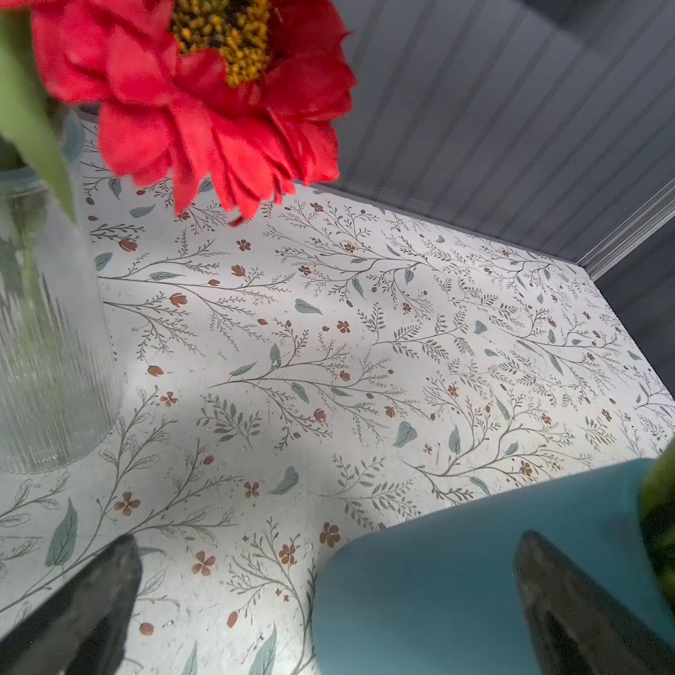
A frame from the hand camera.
[request] For the fingers to point straight at the red flower at (230, 108), how much horizontal and vertical travel is needed? (in meters) Digits only. Positive means right and down.
[reply] -0.020, -0.093
[request] How big is the gap between the gripper tips and the blue vase? (in meters) Digits only.
[reply] 0.103
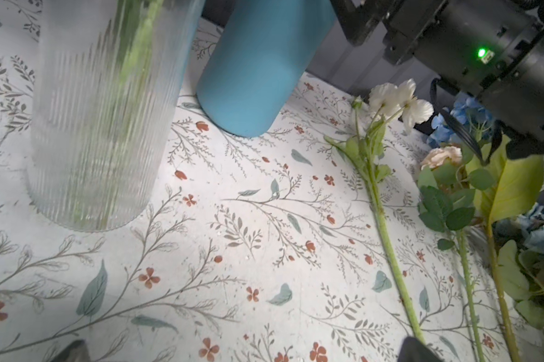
[request] For the fingers to point straight at the blue vase, how much horizontal and vertical travel is needed? (in meters) Digits only. Positive means right and down.
[reply] +0.039, -0.085
